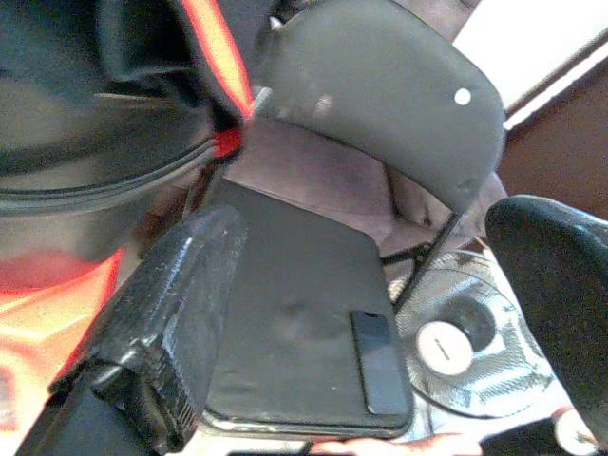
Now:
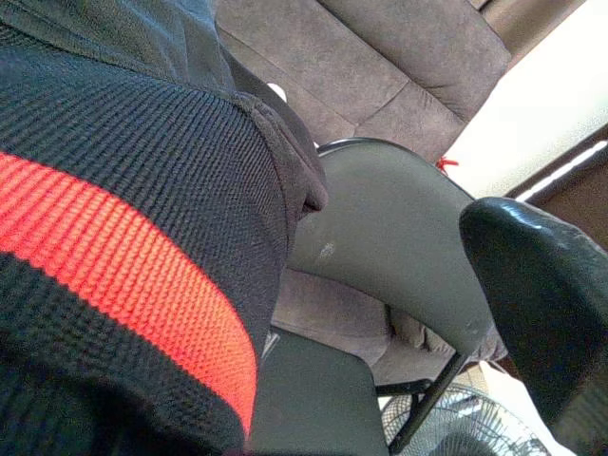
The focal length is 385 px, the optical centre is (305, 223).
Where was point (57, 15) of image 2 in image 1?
out of view
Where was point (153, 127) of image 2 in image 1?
out of view
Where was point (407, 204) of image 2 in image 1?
[396, 57]
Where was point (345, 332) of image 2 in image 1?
[351, 209]
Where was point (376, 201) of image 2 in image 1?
[367, 53]
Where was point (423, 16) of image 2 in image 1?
out of view
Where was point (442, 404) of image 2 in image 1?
[443, 270]
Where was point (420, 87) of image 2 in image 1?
out of view
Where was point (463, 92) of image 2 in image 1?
out of view
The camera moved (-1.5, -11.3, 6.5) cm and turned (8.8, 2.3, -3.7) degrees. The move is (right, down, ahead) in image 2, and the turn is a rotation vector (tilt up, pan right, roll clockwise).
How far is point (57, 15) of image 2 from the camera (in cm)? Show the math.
Same point in image 1: out of view, so can't triangulate
Depth ≈ 7.5 cm
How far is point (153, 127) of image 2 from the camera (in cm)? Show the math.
Same point in image 1: out of view, so can't triangulate
Depth ≈ 6.9 cm
